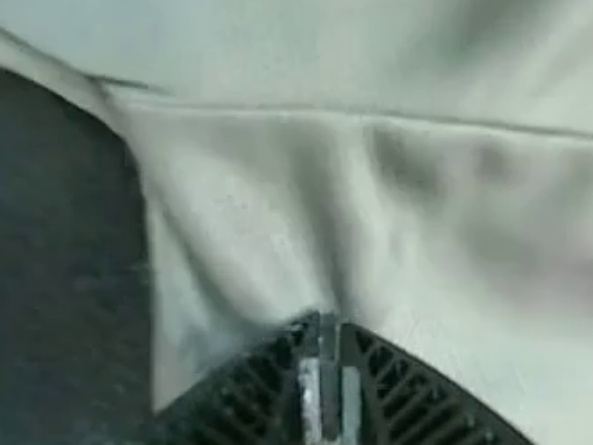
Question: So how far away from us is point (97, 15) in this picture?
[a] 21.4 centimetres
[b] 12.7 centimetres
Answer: [b] 12.7 centimetres

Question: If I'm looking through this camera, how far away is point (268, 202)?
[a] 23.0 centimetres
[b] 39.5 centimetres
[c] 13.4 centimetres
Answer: [c] 13.4 centimetres

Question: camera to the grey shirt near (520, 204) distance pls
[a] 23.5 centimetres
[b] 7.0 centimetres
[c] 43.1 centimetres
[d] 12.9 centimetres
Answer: [d] 12.9 centimetres

